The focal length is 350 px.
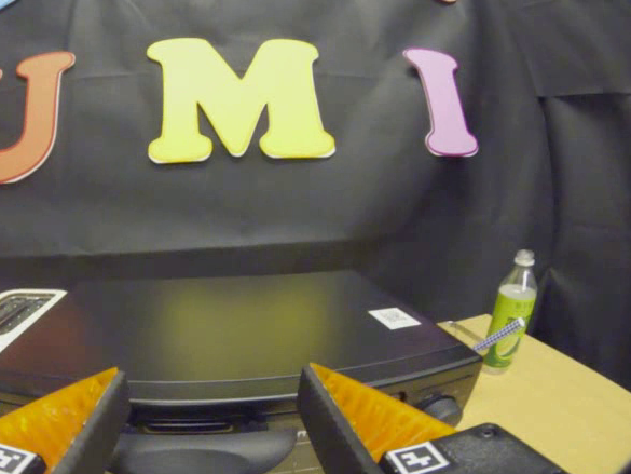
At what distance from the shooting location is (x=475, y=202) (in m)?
0.760

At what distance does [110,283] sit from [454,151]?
713mm

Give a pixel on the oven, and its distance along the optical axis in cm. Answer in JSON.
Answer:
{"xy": [216, 341], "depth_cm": 23.0}

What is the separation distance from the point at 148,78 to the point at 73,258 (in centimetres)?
42.0

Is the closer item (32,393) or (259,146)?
(32,393)

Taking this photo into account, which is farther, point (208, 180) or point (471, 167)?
point (471, 167)

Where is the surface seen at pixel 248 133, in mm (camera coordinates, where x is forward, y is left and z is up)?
(605, 115, 219)

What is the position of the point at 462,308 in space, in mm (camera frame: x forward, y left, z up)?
(790, -377, -193)

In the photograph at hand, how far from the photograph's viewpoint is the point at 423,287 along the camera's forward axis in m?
0.742

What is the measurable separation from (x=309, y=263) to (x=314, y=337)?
0.396 meters

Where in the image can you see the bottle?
[512, 312]

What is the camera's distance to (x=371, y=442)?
0.090 m

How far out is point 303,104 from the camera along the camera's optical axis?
63.6 centimetres

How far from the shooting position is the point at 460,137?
70.9 cm

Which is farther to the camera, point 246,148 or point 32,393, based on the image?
point 246,148

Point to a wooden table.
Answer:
[551,406]

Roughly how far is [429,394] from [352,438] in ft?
0.450

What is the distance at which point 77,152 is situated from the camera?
0.498 meters

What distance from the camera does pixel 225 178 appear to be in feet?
1.943

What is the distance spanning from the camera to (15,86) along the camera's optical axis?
17.01 inches
